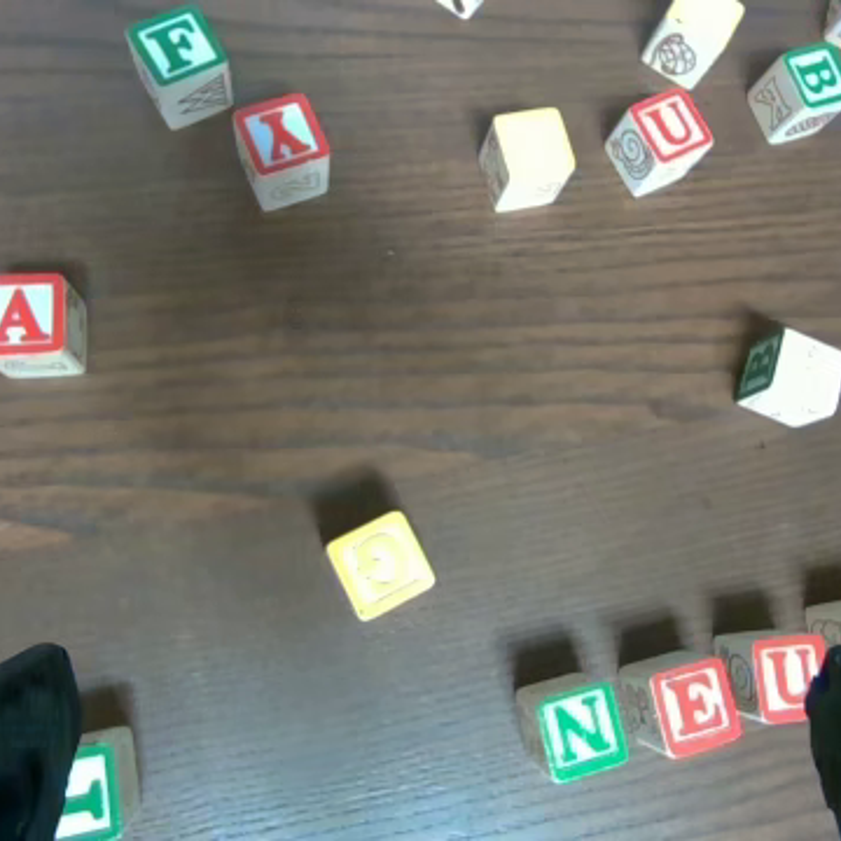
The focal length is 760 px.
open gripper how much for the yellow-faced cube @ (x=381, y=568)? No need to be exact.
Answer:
3 centimetres.
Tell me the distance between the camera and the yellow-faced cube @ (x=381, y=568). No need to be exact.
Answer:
27 centimetres.
